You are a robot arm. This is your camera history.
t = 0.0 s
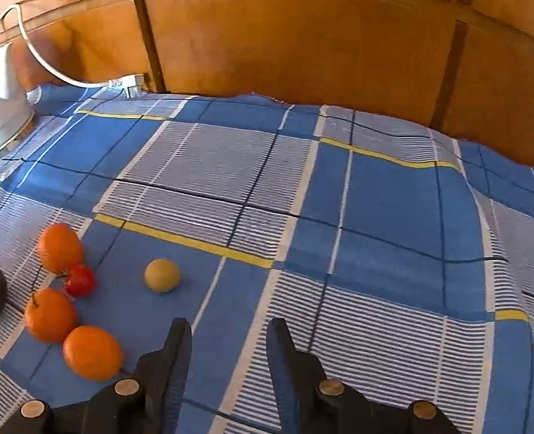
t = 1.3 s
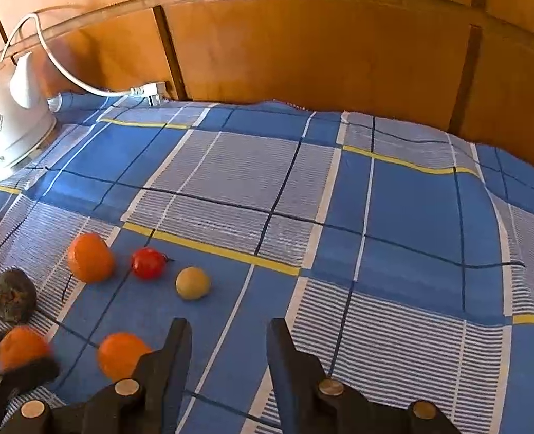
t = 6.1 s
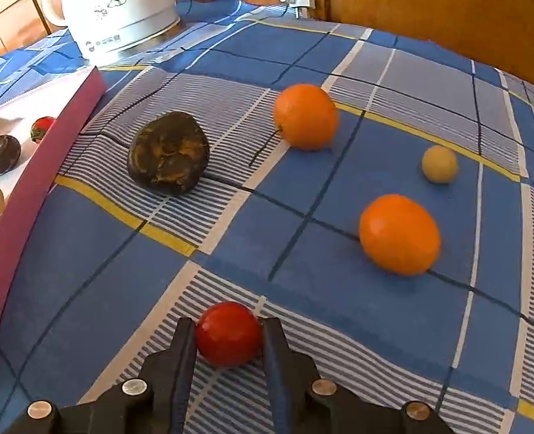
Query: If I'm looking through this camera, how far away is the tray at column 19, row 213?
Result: 15.3 cm
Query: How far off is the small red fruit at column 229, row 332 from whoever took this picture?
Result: 10.7 cm
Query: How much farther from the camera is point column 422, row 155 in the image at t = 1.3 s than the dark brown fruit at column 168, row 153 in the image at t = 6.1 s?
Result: 14.6 cm
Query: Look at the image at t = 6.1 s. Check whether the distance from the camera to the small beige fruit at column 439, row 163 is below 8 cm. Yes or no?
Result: No
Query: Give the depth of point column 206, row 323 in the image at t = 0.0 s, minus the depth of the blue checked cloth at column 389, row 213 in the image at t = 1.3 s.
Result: -6.7 cm
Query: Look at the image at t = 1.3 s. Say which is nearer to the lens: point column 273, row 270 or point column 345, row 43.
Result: Point column 273, row 270
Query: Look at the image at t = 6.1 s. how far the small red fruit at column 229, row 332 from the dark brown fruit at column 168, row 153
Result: 10.6 cm
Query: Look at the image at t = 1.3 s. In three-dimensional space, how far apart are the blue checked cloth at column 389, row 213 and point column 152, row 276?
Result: 20.4 cm
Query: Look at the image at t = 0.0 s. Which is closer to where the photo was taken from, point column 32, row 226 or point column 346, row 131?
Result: Point column 32, row 226
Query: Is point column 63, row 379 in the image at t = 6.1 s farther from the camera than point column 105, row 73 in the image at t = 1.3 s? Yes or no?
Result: No
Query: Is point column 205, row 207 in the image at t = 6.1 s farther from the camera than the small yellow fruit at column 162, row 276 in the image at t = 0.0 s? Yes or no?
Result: No
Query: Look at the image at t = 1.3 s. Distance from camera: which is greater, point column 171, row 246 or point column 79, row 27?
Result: Point column 79, row 27
